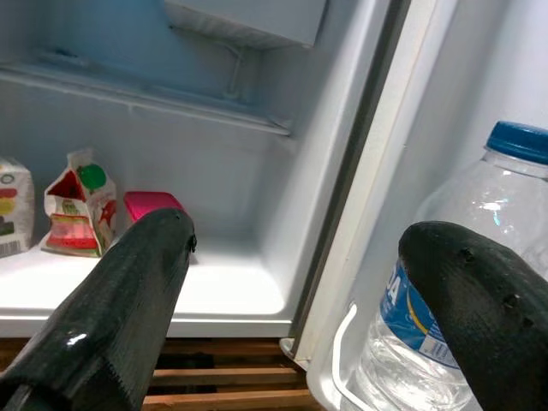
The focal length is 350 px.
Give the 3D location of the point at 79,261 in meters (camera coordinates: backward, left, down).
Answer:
(-0.385, 0.217, 0.065)

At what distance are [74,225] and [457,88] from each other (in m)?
0.388

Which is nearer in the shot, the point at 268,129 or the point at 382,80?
the point at 382,80

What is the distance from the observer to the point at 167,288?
3.08 inches

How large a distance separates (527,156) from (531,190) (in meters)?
0.017

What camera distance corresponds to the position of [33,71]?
399mm

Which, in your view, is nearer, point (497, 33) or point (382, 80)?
point (497, 33)

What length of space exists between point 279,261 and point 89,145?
0.277m

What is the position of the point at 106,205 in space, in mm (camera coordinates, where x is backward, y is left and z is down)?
(-412, 200, 3)

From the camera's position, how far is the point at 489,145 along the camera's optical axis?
15.1 centimetres

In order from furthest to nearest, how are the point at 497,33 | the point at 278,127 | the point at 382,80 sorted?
the point at 278,127
the point at 382,80
the point at 497,33

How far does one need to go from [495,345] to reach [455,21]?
21.7 centimetres

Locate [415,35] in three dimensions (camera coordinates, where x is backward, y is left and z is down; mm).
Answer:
(-227, -93, -110)

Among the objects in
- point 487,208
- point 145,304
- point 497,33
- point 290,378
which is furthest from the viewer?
point 290,378

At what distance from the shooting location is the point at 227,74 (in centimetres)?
57.8

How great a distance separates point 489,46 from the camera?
0.663 ft

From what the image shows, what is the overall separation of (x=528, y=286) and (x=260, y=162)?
0.455 metres

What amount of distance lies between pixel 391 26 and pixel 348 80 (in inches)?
2.18

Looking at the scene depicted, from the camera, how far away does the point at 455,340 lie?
0.079m

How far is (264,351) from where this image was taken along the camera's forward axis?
0.391 metres

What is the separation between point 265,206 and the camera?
487mm

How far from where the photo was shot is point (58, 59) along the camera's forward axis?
46.8cm

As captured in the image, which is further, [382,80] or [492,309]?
[382,80]
